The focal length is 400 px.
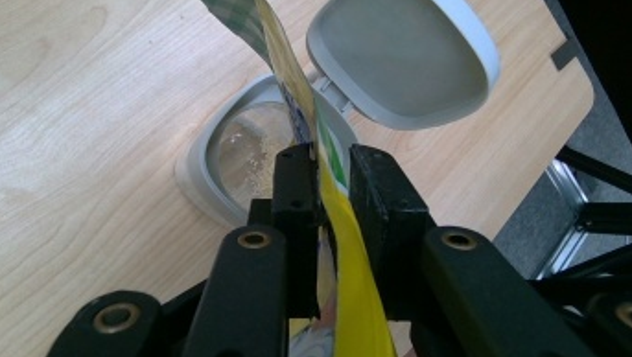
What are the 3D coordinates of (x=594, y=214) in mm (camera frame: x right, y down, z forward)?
(937, 121, 1406)

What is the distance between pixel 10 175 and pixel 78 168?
37mm

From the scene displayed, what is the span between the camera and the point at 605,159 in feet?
4.999

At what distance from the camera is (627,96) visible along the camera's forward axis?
1.218 metres

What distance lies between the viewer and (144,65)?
0.262 meters

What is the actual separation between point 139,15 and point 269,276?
0.260 metres

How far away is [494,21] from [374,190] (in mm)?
393

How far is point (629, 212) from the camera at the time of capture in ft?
4.301

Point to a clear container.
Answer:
(245, 149)

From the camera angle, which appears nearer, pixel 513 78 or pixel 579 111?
pixel 513 78

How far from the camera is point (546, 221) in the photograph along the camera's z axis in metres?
1.407

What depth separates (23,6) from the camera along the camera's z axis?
0.764 ft

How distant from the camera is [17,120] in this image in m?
0.229

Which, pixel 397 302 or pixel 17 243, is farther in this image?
pixel 17 243

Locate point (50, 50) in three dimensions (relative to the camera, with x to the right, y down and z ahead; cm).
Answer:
(-16.7, -8.0, 23.8)

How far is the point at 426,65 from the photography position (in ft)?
0.539

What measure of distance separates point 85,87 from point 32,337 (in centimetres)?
15.6

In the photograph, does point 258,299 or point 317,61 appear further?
point 317,61
